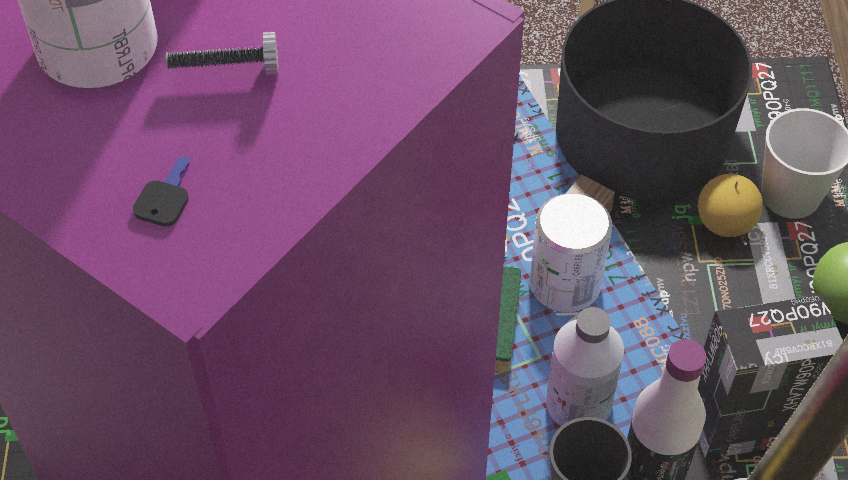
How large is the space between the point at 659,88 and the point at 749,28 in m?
1.448

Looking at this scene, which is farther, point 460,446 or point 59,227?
point 460,446

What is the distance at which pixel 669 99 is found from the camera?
157.5cm

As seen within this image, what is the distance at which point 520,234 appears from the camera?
57.80 inches

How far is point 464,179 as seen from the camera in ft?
2.822

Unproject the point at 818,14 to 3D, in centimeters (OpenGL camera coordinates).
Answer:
(84.4, 48.2, -296.6)

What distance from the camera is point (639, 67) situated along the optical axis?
1603 mm

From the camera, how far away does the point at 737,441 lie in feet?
4.243

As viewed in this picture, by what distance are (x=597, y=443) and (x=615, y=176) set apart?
34.1 cm

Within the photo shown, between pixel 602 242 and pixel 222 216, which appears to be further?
pixel 602 242

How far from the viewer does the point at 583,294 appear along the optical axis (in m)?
1.384

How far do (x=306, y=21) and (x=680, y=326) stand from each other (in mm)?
712

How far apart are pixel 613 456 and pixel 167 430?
0.550 m

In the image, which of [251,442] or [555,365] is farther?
[555,365]

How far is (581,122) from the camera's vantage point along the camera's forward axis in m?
1.450

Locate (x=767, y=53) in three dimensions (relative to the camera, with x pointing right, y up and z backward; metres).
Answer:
(0.718, 0.390, -2.899)

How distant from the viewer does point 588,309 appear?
123.8cm
